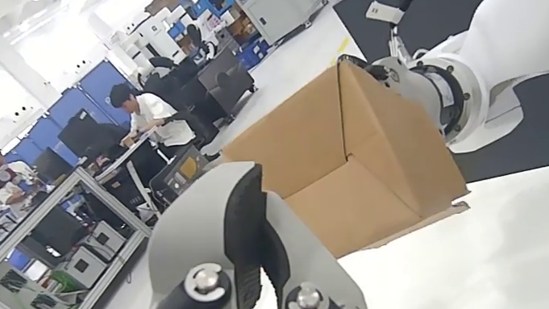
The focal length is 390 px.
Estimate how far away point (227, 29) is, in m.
6.06
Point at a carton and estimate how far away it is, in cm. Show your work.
Location: (355, 164)
Opposite edges: (293, 94), (398, 236)
Apparent size = sqrt((398 - 293)**2 + (236 - 94)**2) = 177 px
Actual size ~ 7.9 cm
Distance = focal length * actual size / apparent size = 390 * 7.9 / 177 = 17.4 cm
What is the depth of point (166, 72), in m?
4.29
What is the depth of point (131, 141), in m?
3.22
